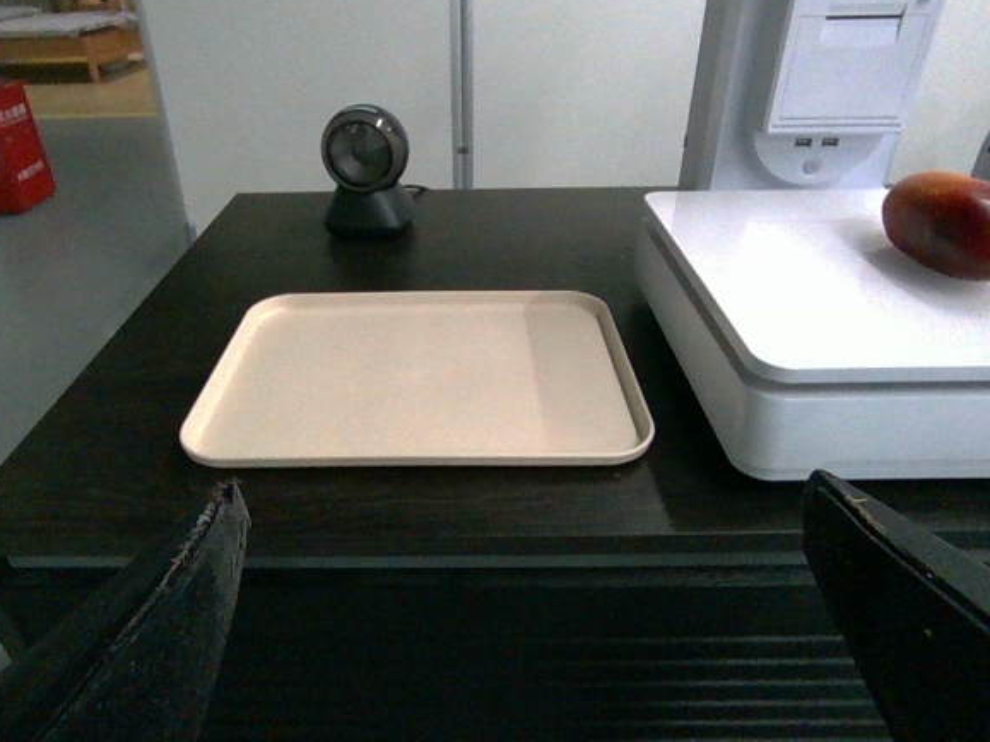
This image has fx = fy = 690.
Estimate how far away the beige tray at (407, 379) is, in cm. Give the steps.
Physical size ≈ 30.2 cm
Edges: (208, 381), (632, 377)
Size in the image = sqrt((632 - 208)^2 + (381 - 377)^2) = 424 px
Depth = focal length * physical size / size in the image = 690 * 30.2 / 424 = 49.1 cm
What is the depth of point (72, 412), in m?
0.483
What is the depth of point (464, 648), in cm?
40.6
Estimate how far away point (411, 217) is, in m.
0.766
